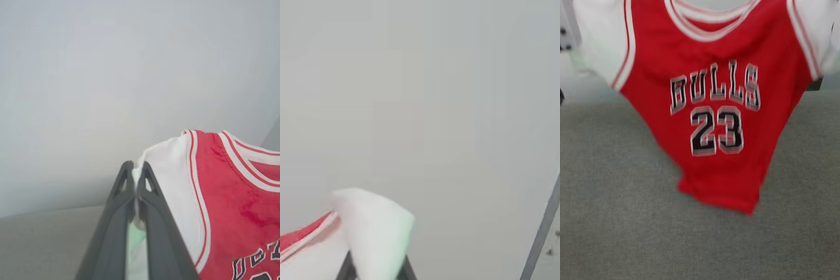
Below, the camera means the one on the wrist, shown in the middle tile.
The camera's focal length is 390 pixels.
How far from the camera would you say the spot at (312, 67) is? 43.0 centimeters
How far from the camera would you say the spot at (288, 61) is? 42.7 centimeters
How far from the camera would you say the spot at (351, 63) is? 42.8 centimeters
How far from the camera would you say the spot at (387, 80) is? 43.5 centimeters
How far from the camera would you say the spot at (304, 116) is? 45.5 centimeters
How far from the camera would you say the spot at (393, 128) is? 46.1 centimeters
